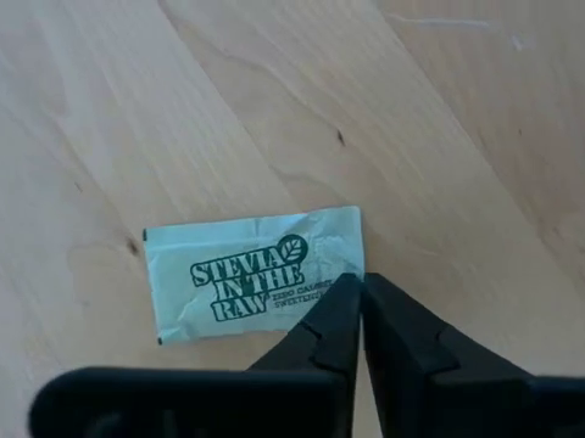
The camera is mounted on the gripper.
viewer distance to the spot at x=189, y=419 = 4 centimetres.
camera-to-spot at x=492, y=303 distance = 10 centimetres.
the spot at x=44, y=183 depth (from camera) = 13 centimetres.
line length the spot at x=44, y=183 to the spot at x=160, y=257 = 5 centimetres.
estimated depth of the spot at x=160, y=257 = 12 centimetres.
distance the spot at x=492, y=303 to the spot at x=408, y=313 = 4 centimetres.
